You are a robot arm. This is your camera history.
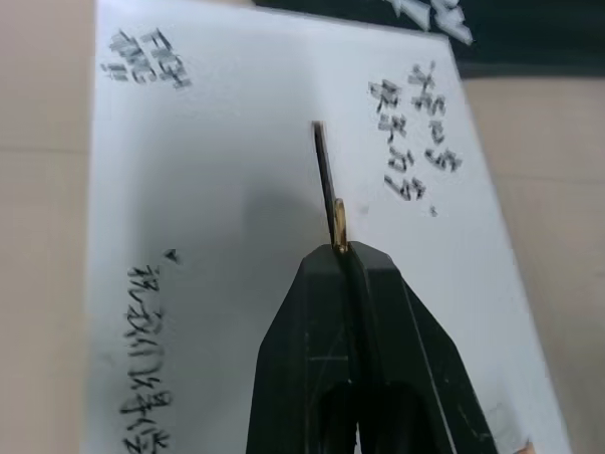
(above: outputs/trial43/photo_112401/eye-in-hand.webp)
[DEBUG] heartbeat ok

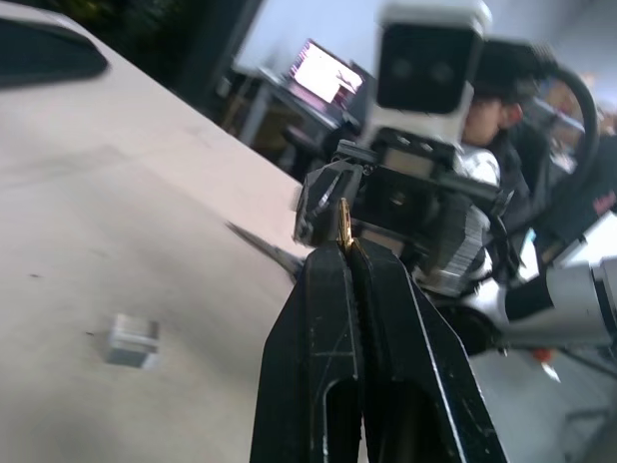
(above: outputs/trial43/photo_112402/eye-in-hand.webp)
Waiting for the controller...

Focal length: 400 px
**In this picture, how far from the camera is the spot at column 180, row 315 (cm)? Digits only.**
32.3

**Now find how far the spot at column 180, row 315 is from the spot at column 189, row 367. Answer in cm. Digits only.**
4.9

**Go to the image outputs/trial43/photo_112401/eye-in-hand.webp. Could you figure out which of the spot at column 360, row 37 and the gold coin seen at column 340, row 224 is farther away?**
spot at column 360, row 37

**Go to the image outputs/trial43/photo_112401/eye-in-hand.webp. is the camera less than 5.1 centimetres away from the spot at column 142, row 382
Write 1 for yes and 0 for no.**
0

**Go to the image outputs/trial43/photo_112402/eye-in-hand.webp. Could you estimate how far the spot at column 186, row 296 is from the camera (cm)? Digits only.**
34.3

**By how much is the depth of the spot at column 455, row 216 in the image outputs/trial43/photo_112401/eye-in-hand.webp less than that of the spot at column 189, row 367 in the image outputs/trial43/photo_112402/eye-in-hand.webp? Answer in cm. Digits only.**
16.0

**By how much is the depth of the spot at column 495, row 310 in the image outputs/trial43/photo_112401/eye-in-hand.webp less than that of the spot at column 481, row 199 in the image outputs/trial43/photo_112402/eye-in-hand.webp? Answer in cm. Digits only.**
4.7

